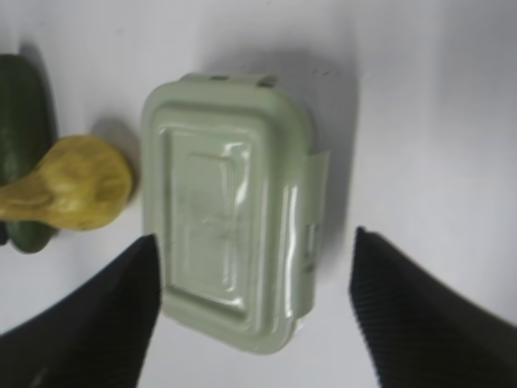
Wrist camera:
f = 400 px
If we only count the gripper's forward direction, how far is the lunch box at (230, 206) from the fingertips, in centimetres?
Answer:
7.3 centimeters
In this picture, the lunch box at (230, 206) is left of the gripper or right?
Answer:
Left
